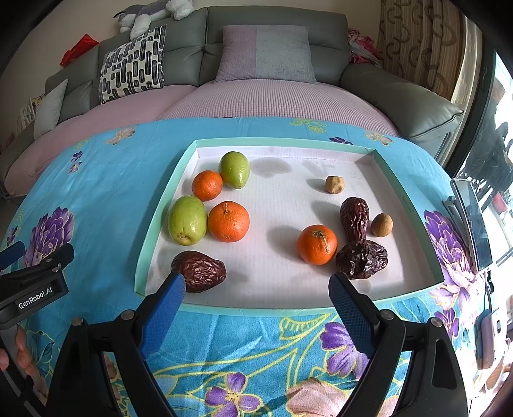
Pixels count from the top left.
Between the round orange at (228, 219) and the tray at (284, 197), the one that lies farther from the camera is the tray.
